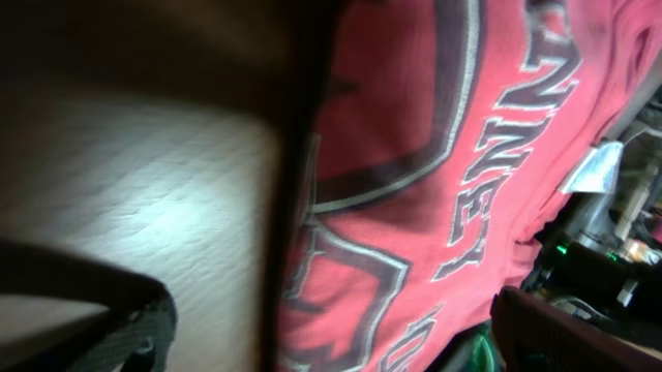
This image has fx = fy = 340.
In the gripper's camera frame, the direction toward the fabric at pixel (481, 87) is up.
To grasp the fabric at pixel (481, 87), the jaws have to slide right.
The distance between the lens and the fabric at pixel (481, 87) is 79 mm.
